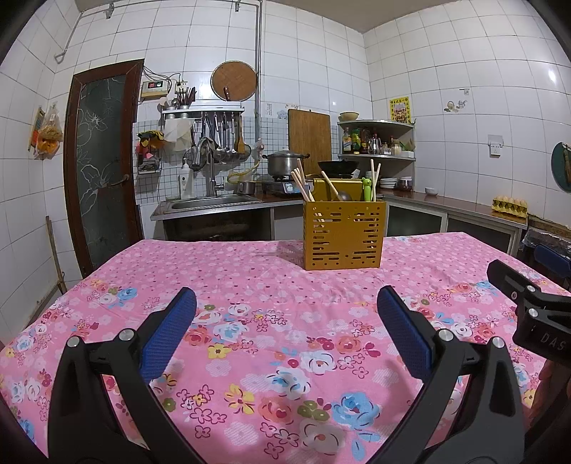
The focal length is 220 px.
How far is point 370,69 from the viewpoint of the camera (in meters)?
1.94

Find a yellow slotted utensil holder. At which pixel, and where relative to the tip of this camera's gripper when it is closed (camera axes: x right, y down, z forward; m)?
(344, 235), offset (0.110, -0.021, 0.266)

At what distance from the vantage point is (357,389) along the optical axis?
155 mm

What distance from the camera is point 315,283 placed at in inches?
13.98

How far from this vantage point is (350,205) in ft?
1.25

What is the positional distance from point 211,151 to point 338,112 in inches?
51.66

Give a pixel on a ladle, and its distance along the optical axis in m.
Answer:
(340,194), 0.442 m

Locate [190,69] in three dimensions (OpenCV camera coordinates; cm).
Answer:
(-71.7, -119.4, 123.7)

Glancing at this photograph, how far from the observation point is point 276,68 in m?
1.54

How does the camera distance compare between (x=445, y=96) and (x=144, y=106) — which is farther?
(x=445, y=96)

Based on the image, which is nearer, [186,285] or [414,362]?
[414,362]

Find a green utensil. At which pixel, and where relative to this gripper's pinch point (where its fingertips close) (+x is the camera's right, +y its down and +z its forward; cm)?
(367, 187), offset (17.3, -11.8, 30.9)

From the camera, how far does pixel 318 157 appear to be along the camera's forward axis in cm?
188.6

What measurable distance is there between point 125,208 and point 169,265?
1.29 m

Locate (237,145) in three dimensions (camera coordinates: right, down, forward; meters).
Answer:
(-0.347, -0.589, 1.493)

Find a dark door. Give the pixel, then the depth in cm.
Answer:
(104, 161), 113.9 cm

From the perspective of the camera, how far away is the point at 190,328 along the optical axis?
240 millimetres

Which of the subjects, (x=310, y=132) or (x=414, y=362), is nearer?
(x=414, y=362)

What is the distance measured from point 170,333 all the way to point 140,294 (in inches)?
11.72

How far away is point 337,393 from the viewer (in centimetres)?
15.4

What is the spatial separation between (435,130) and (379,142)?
57.0 cm

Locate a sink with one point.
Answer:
(214, 203)

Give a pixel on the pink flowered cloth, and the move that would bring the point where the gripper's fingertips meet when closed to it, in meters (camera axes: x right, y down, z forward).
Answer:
(250, 286), offset (-0.057, 0.062, 0.221)
